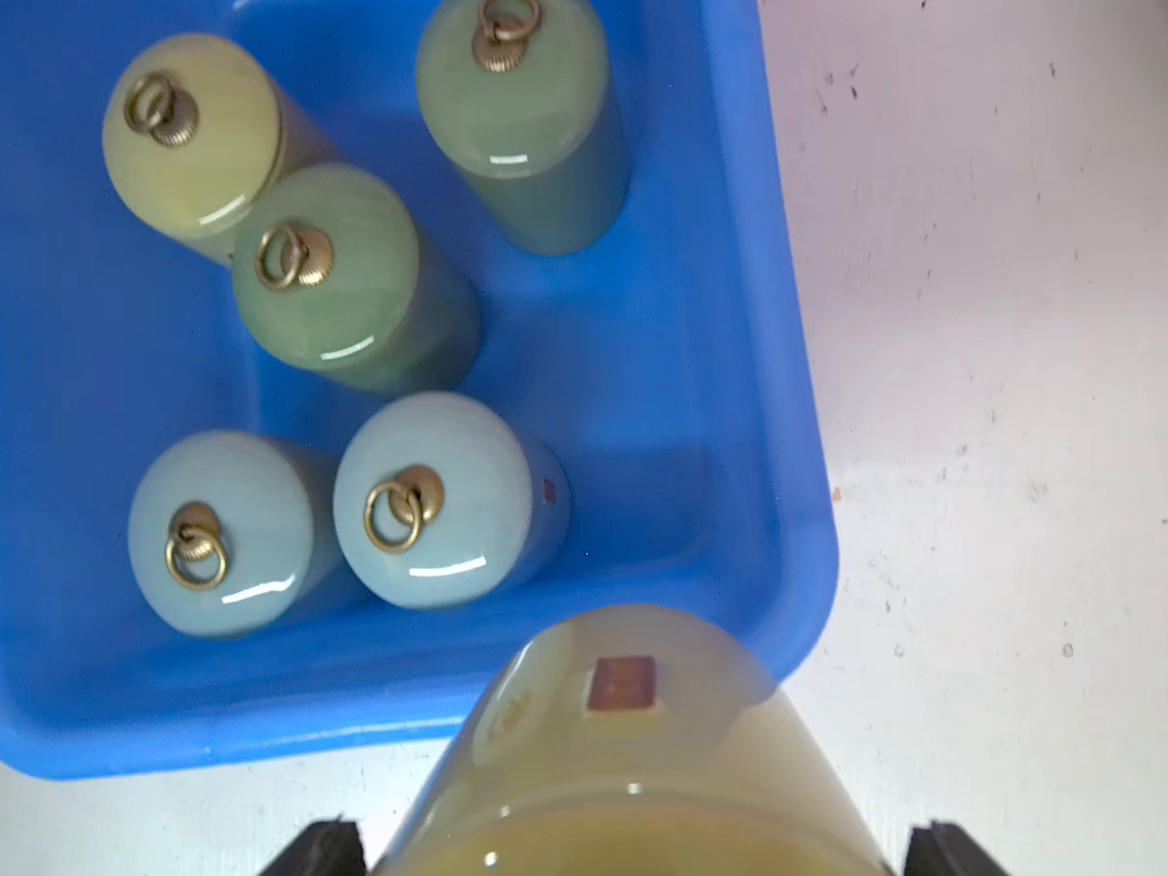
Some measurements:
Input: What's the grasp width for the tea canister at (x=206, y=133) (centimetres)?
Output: 8.0 cm
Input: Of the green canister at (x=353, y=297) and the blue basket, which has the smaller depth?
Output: The green canister
